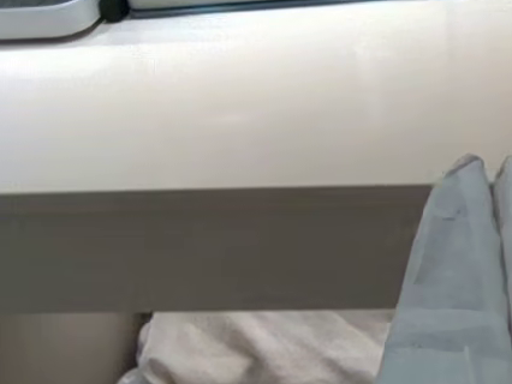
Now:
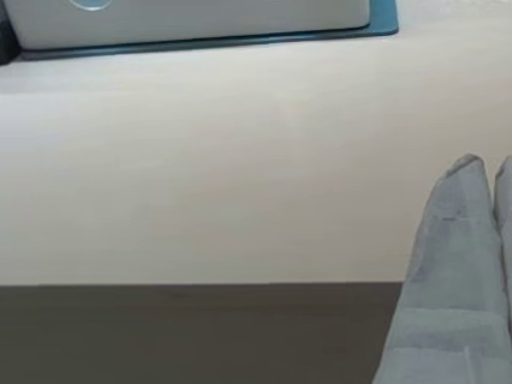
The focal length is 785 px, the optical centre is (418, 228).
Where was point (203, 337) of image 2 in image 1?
[331, 236]
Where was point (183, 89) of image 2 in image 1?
[284, 39]
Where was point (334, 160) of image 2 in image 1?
[431, 92]
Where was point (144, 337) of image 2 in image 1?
[280, 237]
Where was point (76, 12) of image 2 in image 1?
out of view
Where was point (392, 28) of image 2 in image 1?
out of view
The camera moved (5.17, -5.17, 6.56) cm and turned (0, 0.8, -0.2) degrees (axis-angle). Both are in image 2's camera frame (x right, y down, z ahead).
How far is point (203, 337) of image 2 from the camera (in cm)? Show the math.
In image 1: (331, 236)
Lens distortion: small
Corrected for the turn = (331, 236) rotated by (0, -0.8, 0.2) degrees = (320, 236)
Shift in x = 320 − 203 = 117 px
Pixels from centre = 320 − 418 = -98 px
Depth = (focal length × move right − pixels from centre × move ahead) ÷ shift = (785 × 5.17 − (-98) × 6.56) ÷ 117 = (4058.45 − (-642.88)) ÷ 117 = 4701.33 ÷ 117 = 40.2 cm
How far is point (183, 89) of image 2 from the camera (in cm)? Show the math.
In image 1: (284, 39)
Lens distortion: small
Corrected for the turn = (284, 39) rotated by (0, -0.8, 0.2) degrees = (273, 38)
Shift in x = 273 − 183 = 90 px
Pixels from centre = 273 − 418 = -145 px
Depth = (focal length × move right − pixels from centre × move ahead) ÷ shift = (785 × 5.17 − (-145) × 6.56) ÷ 90 = (4058.45 − (-951.2)) ÷ 90 = 5009.65 ÷ 90 = 55.7 cm
